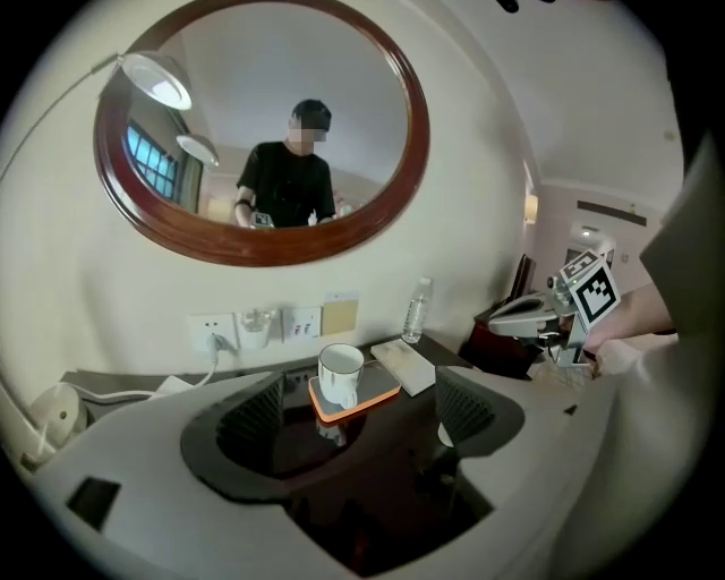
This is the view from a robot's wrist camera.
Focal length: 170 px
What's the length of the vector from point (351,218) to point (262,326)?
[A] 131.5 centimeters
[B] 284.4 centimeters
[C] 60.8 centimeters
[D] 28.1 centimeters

D

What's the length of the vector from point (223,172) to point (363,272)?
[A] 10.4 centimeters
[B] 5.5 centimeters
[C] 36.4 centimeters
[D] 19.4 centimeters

C

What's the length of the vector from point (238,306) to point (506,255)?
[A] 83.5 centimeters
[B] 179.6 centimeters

B

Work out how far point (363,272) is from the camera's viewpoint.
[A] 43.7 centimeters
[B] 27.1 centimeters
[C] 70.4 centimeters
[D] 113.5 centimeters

A

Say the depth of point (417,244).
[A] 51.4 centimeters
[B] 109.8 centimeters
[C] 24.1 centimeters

A

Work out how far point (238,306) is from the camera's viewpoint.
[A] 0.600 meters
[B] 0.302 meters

B

